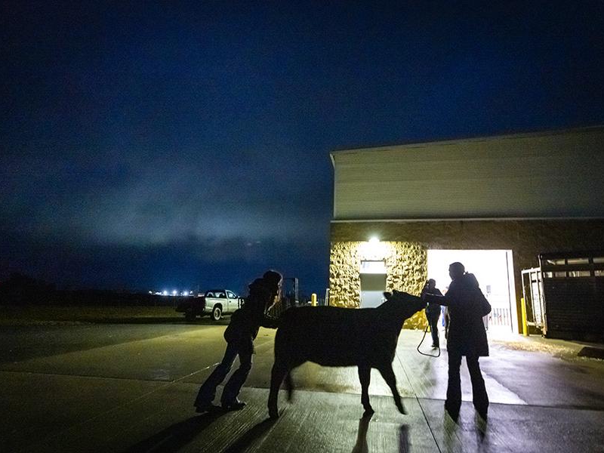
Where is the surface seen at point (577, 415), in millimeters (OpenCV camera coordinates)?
(3093, 2125, 4134)

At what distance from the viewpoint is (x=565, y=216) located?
42.7ft

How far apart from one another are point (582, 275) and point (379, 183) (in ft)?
23.6

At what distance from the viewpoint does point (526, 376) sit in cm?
621

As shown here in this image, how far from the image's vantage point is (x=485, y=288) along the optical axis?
16457 mm

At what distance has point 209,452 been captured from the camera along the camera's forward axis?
9.62ft

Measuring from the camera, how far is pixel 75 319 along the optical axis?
18039 millimetres

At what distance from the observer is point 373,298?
44.7 feet

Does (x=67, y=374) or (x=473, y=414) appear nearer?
(x=473, y=414)

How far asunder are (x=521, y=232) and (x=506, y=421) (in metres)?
10.9

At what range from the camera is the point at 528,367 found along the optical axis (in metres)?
7.02

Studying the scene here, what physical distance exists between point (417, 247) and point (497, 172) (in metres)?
4.09

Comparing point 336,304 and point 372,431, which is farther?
point 336,304

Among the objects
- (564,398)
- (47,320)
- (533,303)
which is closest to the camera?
(564,398)

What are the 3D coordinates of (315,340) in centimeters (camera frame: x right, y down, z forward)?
(15, 124, 388)

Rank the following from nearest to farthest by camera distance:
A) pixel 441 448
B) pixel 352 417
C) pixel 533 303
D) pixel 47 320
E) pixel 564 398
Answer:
pixel 441 448 → pixel 352 417 → pixel 564 398 → pixel 533 303 → pixel 47 320

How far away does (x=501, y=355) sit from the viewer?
332 inches

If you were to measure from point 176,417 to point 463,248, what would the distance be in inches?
479

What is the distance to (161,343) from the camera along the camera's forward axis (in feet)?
30.8

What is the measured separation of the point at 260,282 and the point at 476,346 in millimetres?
2640

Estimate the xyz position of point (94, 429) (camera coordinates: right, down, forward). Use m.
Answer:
(-1.99, 1.95, 3.35)

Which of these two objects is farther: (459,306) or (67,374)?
(67,374)

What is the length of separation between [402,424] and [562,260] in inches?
354
